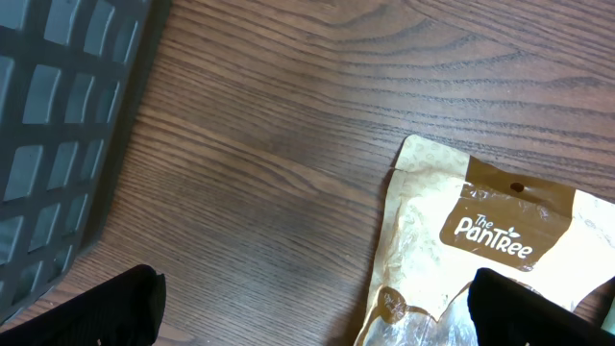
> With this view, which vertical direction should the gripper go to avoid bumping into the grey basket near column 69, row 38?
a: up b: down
b: down
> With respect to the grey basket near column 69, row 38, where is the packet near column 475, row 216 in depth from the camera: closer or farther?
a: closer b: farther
b: farther
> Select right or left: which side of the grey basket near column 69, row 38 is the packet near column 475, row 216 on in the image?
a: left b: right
b: right
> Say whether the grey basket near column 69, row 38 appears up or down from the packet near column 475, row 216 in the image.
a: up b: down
a: up
